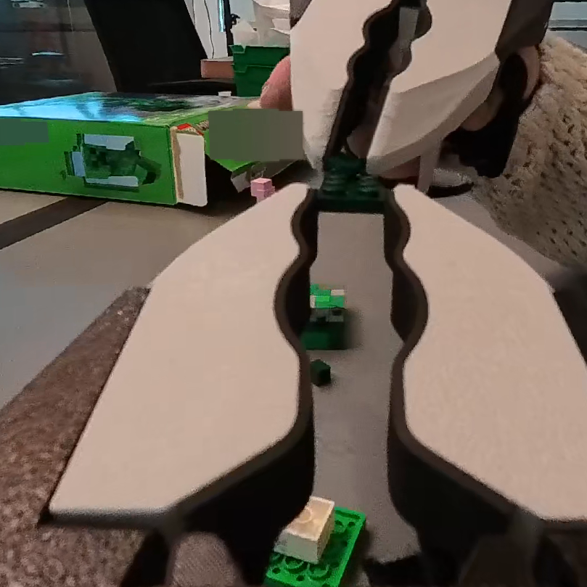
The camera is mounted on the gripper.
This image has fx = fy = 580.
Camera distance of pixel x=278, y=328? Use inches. 3.5 in
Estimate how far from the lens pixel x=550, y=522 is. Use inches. 2.5 in
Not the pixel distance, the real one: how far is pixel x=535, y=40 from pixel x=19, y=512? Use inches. 7.3 in
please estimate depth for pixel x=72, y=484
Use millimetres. 71 mm
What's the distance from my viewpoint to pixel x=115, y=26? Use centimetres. 145.0 cm
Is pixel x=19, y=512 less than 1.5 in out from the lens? No
